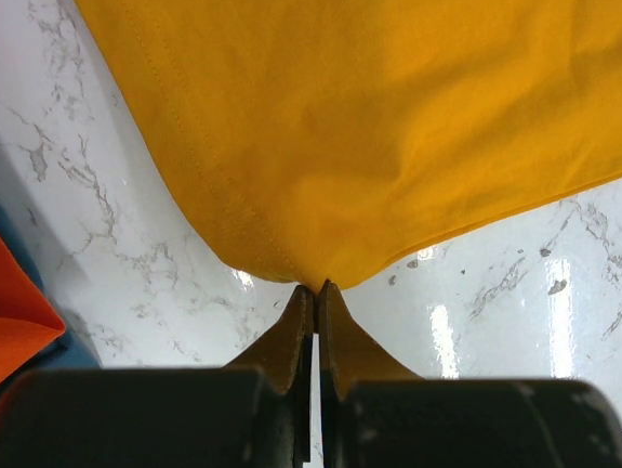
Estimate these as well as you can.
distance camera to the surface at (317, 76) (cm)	15.7
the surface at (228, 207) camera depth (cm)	16.9
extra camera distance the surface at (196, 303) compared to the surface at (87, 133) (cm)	3.4
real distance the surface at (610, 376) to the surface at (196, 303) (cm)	25.2
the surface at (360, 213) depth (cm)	17.6
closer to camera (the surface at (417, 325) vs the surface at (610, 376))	surface at (417, 325)
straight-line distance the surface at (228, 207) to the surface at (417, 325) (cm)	11.1
